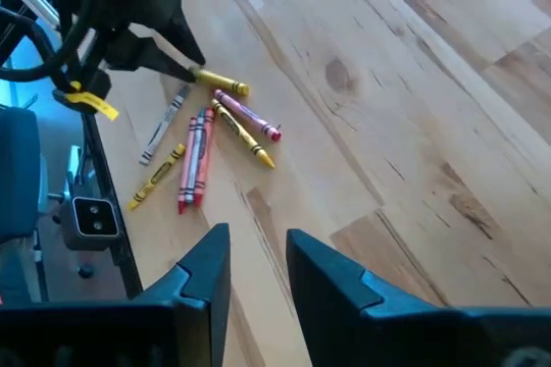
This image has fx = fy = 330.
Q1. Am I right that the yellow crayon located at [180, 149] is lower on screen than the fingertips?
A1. nope

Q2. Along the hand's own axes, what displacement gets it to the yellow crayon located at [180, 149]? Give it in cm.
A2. 6.4 to the left, 2.5 down, 21.4 forward

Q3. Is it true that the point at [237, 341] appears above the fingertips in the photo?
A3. nope

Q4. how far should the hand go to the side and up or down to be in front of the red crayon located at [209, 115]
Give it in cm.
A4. 3.4 to the left, 0.7 up

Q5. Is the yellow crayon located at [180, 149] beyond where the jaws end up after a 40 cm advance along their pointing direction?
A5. nope

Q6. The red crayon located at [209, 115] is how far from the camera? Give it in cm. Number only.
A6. 30.5

